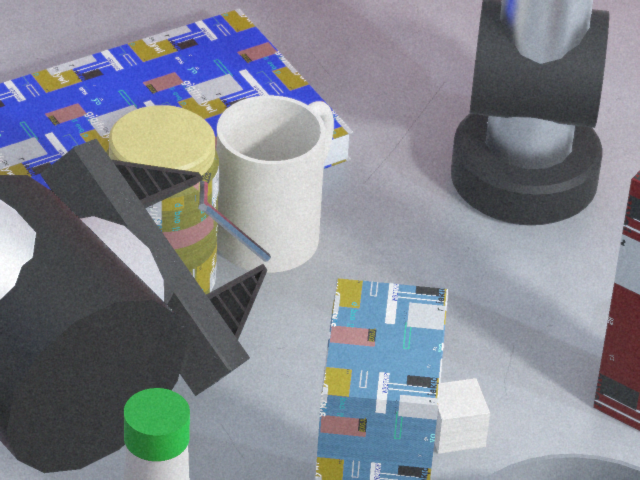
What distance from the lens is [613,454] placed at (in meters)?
1.579

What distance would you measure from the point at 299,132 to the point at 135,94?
151mm

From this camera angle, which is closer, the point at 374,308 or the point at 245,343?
the point at 374,308

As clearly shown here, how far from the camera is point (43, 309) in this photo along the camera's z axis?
1.237m

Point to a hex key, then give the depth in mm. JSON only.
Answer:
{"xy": [227, 224], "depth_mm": 1528}

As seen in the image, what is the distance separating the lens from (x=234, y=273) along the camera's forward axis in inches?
66.36

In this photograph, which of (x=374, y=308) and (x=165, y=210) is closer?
(x=374, y=308)

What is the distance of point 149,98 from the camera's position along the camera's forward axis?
177.8 centimetres

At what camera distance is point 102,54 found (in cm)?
181.3

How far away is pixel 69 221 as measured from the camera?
129.3cm

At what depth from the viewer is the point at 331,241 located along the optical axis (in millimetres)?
1714

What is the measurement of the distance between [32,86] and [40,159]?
0.079 meters

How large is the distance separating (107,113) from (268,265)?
0.172 meters

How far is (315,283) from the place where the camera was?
168.2cm

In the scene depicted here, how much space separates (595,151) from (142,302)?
569 millimetres

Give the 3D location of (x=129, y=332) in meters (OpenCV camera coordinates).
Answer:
(-0.093, 0.045, 1.258)

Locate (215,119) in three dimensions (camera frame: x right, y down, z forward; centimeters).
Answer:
(-7.2, -8.2, 176.5)

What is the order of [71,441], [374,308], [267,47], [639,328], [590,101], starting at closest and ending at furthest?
[71,441] < [374,308] < [639,328] < [590,101] < [267,47]

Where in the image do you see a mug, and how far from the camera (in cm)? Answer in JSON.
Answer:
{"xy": [272, 187], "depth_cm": 163.9}
